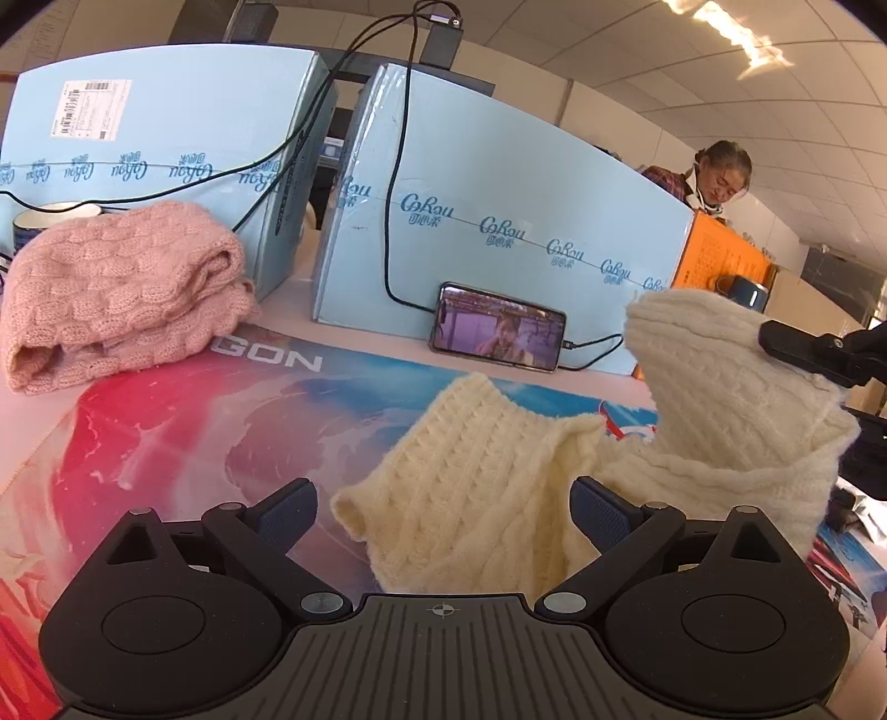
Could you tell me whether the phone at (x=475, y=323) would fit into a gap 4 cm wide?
no
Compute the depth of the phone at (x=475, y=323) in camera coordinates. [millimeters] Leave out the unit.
459
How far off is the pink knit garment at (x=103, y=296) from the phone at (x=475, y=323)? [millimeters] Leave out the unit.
368
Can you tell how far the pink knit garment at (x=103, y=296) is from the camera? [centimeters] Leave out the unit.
20.3
